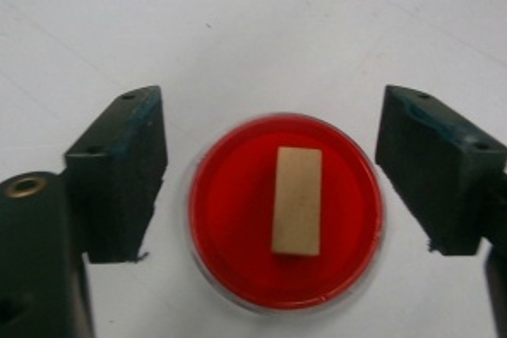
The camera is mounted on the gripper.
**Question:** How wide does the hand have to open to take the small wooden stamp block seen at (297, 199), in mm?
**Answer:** roughly 15 millimetres

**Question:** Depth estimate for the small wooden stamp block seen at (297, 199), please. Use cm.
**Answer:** It's roughly 12.3 centimetres from the lens.

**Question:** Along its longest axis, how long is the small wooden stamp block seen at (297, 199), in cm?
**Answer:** Probably 3.5 centimetres.

